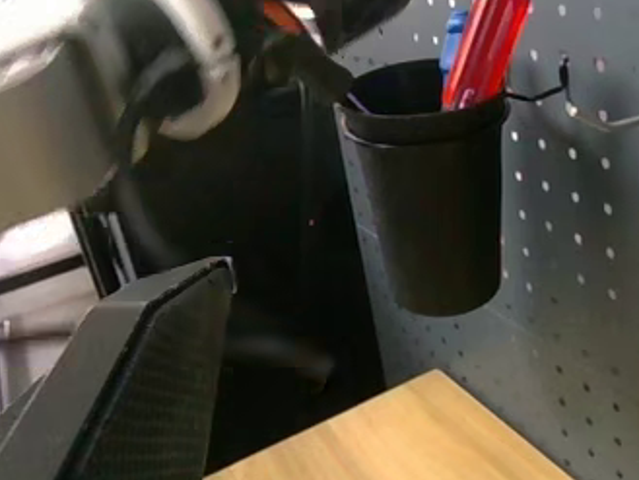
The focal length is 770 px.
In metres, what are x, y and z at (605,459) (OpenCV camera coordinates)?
(0.173, 0.134, 0.452)

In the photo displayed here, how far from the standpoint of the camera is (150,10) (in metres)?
0.249

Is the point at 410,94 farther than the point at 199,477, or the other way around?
the point at 410,94

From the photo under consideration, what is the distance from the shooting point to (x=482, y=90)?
0.334 m

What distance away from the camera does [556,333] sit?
451 millimetres

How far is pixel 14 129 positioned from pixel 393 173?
0.605ft

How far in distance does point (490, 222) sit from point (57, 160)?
22.6cm

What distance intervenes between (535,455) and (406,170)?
0.273 m

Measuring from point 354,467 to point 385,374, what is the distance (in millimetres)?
218

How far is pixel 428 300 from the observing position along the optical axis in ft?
1.326

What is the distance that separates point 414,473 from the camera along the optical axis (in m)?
0.540

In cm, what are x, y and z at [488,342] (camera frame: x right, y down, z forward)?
(12.1, 7.4, 54.3)

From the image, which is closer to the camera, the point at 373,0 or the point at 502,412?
the point at 373,0

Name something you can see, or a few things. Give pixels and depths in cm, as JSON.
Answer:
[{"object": "red screwdriver", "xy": [490, 37], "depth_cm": 31.6}]

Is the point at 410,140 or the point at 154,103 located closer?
the point at 154,103

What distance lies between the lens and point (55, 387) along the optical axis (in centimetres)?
7.5

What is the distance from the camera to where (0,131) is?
0.695 ft

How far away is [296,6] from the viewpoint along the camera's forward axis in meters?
0.283
